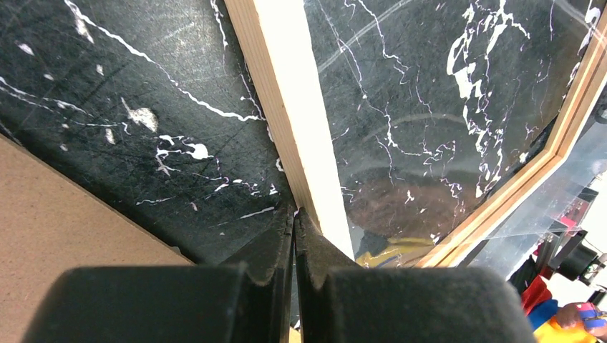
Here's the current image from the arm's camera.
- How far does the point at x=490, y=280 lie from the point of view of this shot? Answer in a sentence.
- It's about 0.033 metres away.
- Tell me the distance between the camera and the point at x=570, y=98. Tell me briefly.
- Close to 0.320 metres.
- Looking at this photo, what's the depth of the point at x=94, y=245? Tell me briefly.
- Estimated at 0.100 metres.
